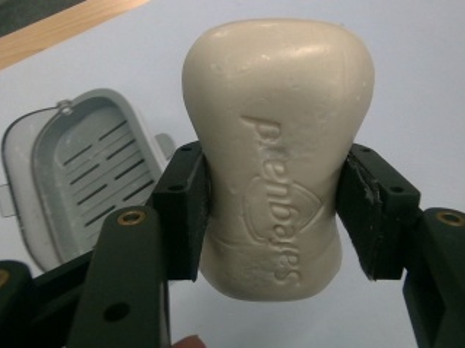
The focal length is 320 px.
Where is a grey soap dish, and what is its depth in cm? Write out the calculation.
Position in the image: (85, 160)
Edge pixels: (17, 216), (136, 113)
Size in the image = √((136 − 17)² + (216 − 113)²) = 157 px
True size ≈ 9.9 cm
Distance = focal length × true size ÷ size in the image = 320 × 9.9 ÷ 157 = 20.2 cm
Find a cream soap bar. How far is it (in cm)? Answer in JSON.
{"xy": [279, 73], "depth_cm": 7.7}
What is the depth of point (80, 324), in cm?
4.7
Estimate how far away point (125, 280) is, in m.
0.056
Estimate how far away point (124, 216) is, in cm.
7.4
